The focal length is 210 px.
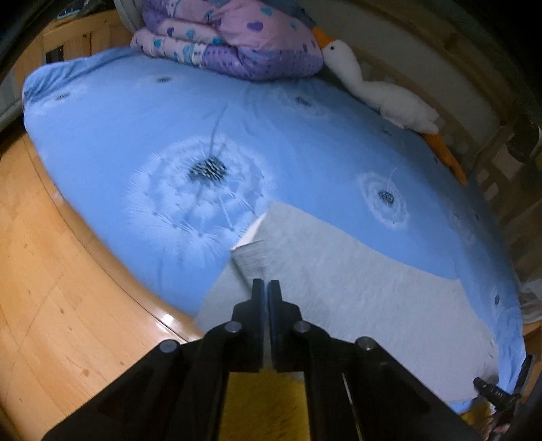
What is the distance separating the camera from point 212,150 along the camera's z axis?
259 mm

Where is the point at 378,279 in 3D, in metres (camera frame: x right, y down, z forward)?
(0.133, 0.055, 0.207)

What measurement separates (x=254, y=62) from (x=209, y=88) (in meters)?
0.148

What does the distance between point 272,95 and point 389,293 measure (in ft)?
1.589

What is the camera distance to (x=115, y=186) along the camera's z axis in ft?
0.617

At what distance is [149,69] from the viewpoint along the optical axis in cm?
41.3

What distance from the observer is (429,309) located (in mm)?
203

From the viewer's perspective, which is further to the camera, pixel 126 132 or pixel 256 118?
pixel 256 118

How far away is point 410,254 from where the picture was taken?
0.264 m

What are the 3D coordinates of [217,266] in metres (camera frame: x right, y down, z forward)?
(-0.038, 0.029, 0.169)

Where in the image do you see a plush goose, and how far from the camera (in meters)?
(379, 91), 0.638 meters

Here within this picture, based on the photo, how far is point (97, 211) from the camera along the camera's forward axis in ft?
0.554

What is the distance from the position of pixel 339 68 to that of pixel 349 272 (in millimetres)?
851

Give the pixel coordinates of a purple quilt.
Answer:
[237,37]

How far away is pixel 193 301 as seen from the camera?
15.1cm

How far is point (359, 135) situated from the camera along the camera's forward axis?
44.4 cm

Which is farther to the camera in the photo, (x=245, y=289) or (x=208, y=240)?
(x=208, y=240)

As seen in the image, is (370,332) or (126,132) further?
(126,132)

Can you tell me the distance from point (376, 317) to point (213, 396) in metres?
0.194
